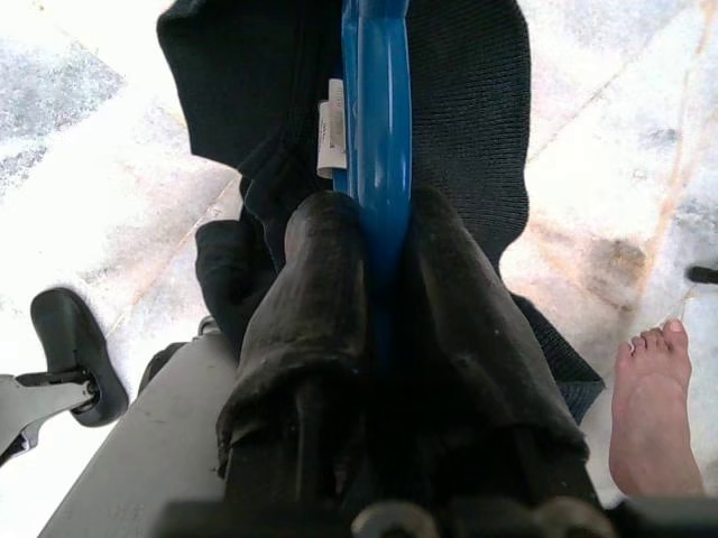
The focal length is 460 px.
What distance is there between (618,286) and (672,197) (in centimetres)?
15.5

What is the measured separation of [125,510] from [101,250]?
527 mm

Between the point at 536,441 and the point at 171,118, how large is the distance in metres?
0.615

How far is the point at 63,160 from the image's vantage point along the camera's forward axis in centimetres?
57.4

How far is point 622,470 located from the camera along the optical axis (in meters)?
0.584

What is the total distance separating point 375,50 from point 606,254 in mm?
723

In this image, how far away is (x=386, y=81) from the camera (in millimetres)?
74

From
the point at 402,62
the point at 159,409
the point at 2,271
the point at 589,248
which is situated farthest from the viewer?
the point at 589,248

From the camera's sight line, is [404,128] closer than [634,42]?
Yes

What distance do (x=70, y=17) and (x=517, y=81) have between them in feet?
2.090

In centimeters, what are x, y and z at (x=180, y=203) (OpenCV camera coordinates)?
(-23.5, -7.8, 59.3)

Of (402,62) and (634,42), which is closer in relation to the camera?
(402,62)

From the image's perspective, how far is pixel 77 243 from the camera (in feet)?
1.926

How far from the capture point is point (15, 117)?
564 mm

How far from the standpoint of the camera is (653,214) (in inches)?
27.16

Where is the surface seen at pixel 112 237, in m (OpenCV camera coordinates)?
(-0.323, -0.034, 0.590)

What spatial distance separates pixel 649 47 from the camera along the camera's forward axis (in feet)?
2.140

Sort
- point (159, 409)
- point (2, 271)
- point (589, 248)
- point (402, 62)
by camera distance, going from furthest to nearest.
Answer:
point (589, 248) → point (2, 271) → point (159, 409) → point (402, 62)

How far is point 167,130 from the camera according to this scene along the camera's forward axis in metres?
0.581

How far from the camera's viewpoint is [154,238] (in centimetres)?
59.5

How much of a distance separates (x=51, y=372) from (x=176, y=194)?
260 mm

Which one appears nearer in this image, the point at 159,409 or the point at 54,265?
the point at 159,409

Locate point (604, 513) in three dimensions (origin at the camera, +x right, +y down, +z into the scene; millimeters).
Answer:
(35, 36, 65)
